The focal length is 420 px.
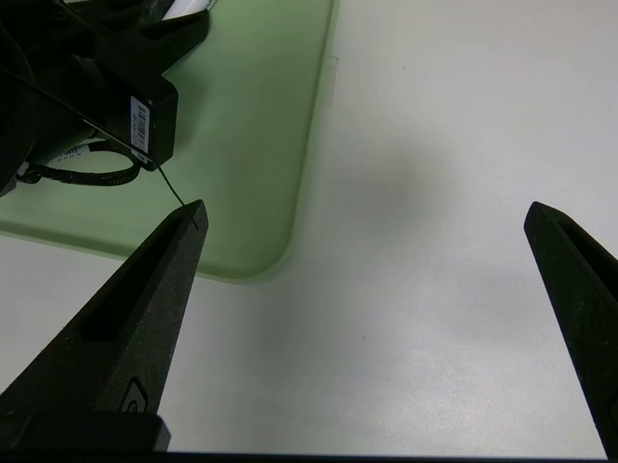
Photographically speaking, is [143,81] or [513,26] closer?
[143,81]

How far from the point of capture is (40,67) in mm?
179

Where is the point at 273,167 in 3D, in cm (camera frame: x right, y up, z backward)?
(-2.1, 3.8, -24.8)

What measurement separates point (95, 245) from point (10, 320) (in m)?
0.08

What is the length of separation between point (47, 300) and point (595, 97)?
349mm

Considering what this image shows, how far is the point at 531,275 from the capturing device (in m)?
0.23

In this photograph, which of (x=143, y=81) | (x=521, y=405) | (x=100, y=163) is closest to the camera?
(x=143, y=81)

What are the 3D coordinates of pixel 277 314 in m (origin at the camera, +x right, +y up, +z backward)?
(-0.019, -0.049, -0.248)

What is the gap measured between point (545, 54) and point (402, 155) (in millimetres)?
96

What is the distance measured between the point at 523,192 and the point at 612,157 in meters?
0.05

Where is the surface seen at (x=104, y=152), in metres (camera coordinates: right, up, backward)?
(-0.127, 0.050, -0.266)

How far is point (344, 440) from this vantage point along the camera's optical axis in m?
0.24

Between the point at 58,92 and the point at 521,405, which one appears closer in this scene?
the point at 58,92

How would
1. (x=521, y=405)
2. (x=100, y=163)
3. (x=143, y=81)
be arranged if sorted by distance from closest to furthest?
(x=143, y=81), (x=521, y=405), (x=100, y=163)

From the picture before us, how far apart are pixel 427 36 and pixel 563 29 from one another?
74 mm

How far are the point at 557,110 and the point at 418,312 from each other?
136mm

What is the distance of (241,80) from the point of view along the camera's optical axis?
25.2 cm

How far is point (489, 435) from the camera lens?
0.744 feet

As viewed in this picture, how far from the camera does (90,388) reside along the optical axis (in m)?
0.06

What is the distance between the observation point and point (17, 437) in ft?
0.19

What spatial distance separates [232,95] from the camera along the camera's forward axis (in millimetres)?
253

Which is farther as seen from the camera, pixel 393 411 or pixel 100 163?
pixel 100 163

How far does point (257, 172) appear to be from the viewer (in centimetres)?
25.0
